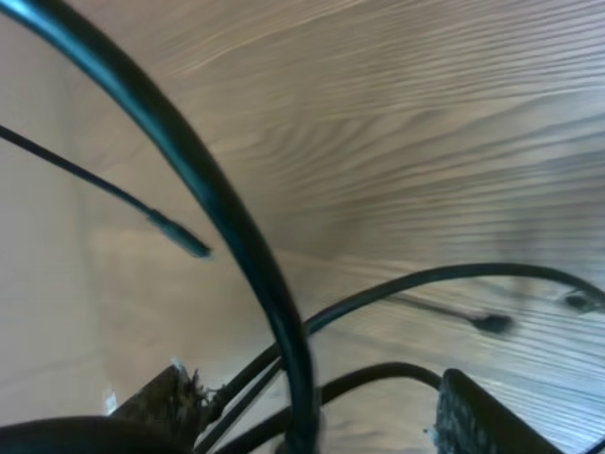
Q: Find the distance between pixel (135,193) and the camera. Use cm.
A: Looks like 64.3cm.
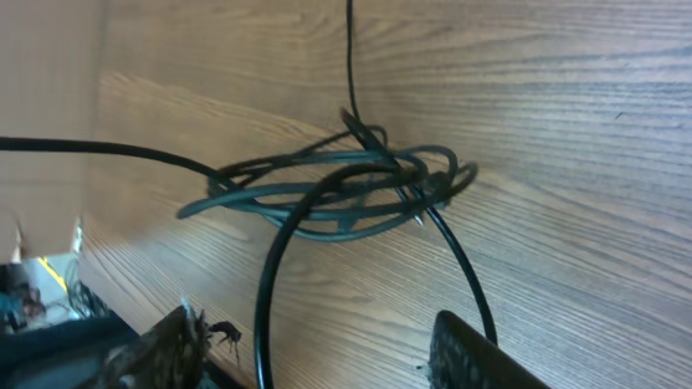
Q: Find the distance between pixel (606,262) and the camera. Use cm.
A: Looks like 32.0cm.
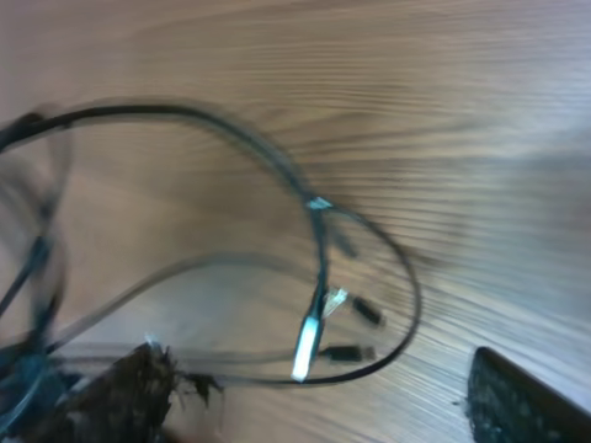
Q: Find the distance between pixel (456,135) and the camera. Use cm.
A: Looks like 27.5cm.
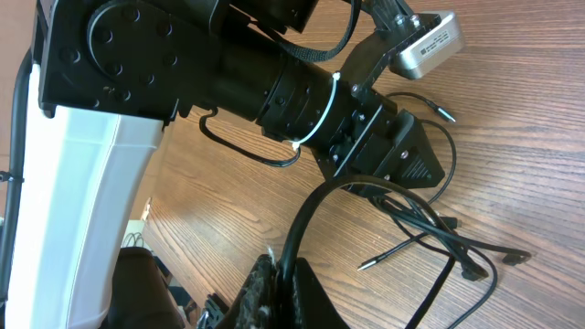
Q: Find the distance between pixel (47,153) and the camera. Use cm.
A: Looks like 14.9cm.
